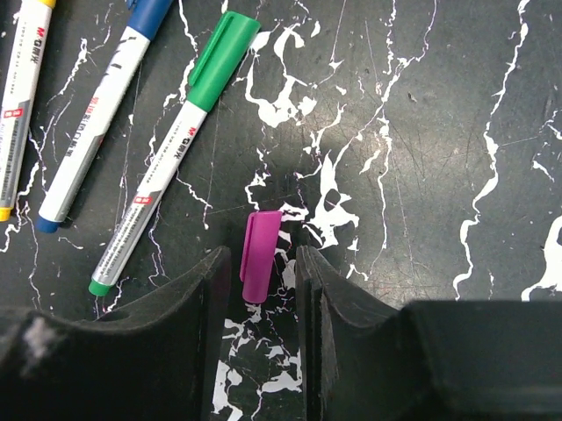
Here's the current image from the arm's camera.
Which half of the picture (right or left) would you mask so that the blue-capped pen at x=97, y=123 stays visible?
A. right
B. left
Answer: A. right
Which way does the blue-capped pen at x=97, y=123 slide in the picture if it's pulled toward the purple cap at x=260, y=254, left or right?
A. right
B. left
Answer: A. right
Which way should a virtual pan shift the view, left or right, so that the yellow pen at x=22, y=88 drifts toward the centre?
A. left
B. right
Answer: A. left
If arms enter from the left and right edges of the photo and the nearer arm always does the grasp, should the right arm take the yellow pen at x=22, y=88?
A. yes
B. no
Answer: B. no
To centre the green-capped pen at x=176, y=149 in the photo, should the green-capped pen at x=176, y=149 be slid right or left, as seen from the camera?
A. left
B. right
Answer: B. right
